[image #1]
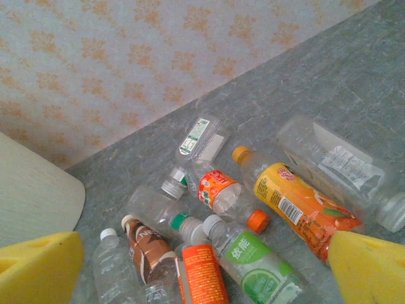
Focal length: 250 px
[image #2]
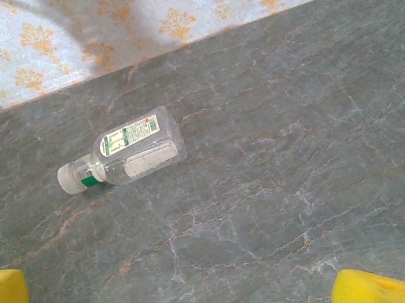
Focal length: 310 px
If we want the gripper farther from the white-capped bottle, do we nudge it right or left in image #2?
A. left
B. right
B.
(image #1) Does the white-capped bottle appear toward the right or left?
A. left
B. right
B.
